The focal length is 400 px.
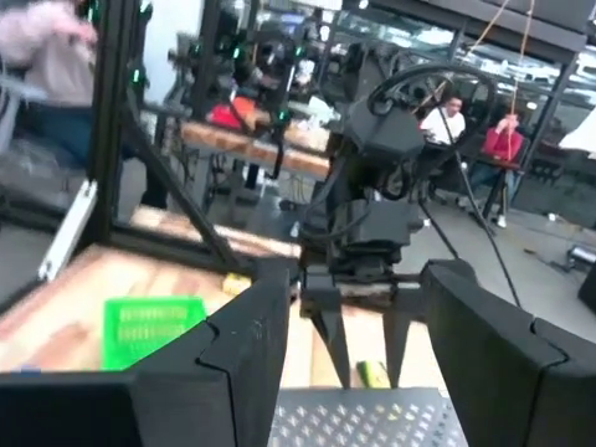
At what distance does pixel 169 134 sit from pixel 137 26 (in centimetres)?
124.0

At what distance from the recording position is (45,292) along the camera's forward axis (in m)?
0.55

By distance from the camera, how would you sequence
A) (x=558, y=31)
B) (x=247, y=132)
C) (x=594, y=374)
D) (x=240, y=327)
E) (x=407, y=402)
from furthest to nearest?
(x=558, y=31), (x=247, y=132), (x=407, y=402), (x=240, y=327), (x=594, y=374)

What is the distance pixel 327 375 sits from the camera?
527 mm

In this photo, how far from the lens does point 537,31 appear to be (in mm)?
4349

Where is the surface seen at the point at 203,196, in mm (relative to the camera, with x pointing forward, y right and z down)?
(1738, -395, -113)

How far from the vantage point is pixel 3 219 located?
677 millimetres

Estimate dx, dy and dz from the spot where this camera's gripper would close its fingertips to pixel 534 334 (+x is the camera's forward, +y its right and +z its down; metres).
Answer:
(-0.041, 0.023, 0.001)

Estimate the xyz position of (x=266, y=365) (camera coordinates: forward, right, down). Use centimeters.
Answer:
(8.0, -0.6, 2.8)

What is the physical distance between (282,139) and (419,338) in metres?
1.25

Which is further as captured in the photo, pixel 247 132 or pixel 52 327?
pixel 247 132

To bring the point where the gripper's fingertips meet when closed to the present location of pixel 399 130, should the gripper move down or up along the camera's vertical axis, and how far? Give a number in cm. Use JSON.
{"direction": "up", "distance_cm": 9.1}

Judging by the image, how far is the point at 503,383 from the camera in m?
0.07

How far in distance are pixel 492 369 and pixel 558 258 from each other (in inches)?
184.35

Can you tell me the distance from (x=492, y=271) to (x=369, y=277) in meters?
3.30

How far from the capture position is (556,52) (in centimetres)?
433.5

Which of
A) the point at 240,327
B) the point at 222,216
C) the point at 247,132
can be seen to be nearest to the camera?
the point at 240,327

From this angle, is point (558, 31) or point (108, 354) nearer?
point (108, 354)

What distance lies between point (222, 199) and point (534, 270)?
2.83 m

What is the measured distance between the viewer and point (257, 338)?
0.07 m

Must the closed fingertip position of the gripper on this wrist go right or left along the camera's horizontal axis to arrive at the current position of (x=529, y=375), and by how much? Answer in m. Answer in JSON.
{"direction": "right", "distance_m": 0.018}

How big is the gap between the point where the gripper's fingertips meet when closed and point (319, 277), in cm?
21.8

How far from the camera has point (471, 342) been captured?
8.0cm

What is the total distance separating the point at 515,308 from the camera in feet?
0.26

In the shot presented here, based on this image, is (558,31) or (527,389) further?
(558,31)

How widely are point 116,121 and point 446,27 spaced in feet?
16.43

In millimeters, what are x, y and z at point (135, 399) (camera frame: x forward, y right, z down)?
(37, -14, 15)
